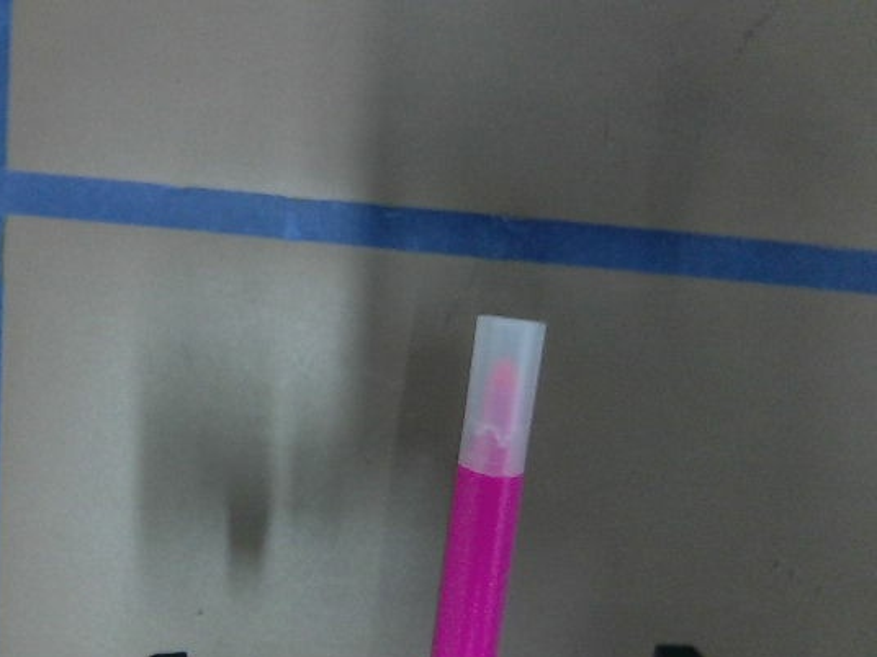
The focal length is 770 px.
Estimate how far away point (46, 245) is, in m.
0.180
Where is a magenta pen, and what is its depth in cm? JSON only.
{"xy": [478, 623], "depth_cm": 18.8}
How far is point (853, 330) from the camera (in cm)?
18.0
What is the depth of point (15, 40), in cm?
17.1
